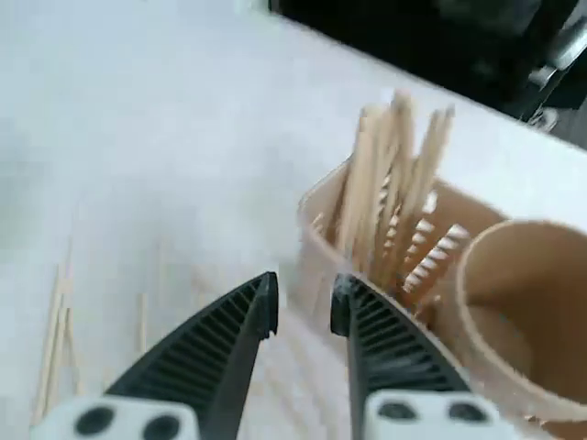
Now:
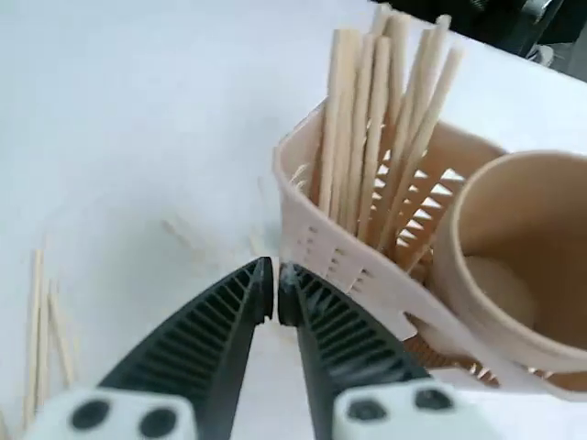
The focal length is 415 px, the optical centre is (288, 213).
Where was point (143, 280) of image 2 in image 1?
[164, 271]
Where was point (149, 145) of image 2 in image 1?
[180, 141]
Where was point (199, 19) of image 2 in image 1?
[237, 23]
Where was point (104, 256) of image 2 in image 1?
[128, 243]
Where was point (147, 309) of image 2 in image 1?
[165, 298]
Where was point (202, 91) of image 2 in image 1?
[234, 93]
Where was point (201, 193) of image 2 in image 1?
[225, 193]
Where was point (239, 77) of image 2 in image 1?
[271, 84]
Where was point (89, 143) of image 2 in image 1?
[122, 133]
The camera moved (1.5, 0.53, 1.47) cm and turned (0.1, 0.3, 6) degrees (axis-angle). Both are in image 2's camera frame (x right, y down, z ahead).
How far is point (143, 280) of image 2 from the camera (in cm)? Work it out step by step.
In image 1: (164, 271)
Lens distortion: small
Without the rotation = (164, 271) rotated by (-0.1, -0.3, -6) degrees = (168, 285)
Parallax in x = 168 - 143 = 25 px
Pixels from centre = 168 - 288 = -120 px
Depth = (focal length × move right - pixels from centre × move ahead) / parallax = (415 × 1.5 - (-120) × 1.47) / 25 = (622.5 - (-176.4)) / 25 = 798.9 / 25 = 32.0 cm
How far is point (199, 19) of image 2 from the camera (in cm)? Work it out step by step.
In image 1: (237, 23)
Lens distortion: small
Without the rotation = (237, 23) rotated by (-0.1, -0.3, -6) degrees = (215, 30)
Parallax in x = 215 - 199 = 16 px
Pixels from centre = 215 - 288 = -73 px
Depth = (focal length × move right - pixels from centre × move ahead) / parallax = (415 × 1.5 - (-73) × 1.47) / 16 = (622.5 - (-107.31)) / 16 = 729.81 / 16 = 45.6 cm
